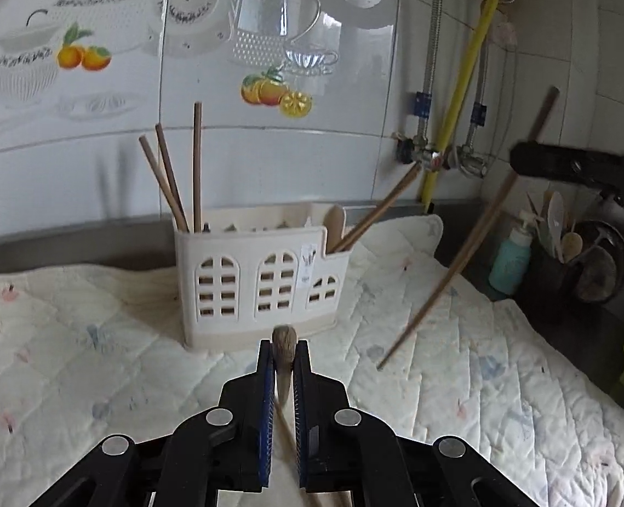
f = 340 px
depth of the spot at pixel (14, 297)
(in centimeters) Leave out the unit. 29.2
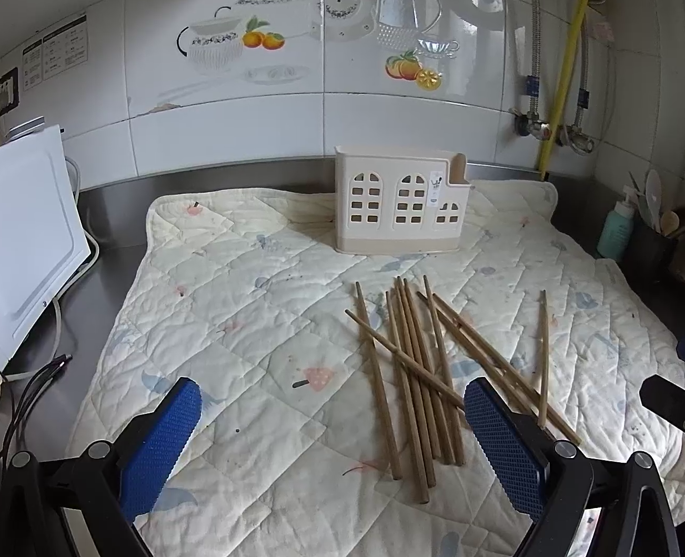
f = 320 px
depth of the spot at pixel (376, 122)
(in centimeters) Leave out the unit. 49.4
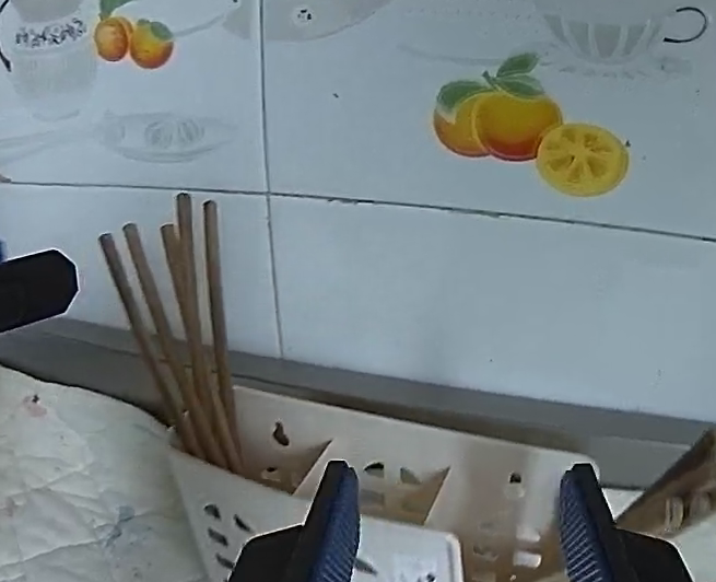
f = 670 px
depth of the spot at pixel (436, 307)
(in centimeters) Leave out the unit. 37.9
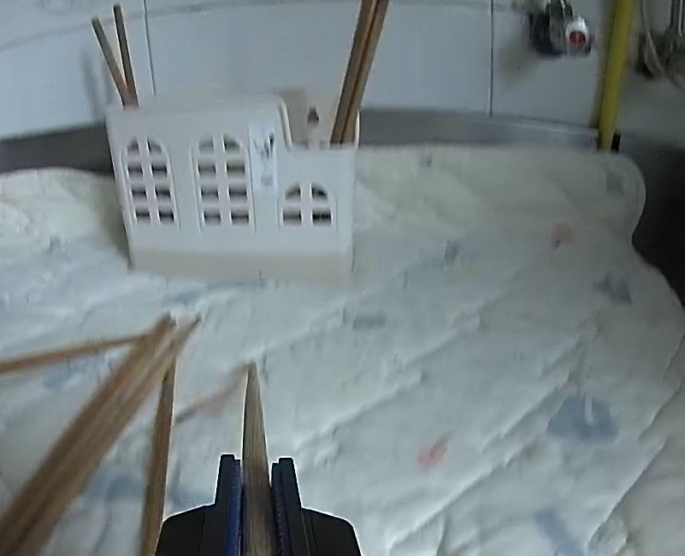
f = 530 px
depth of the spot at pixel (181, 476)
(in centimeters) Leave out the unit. 23.3
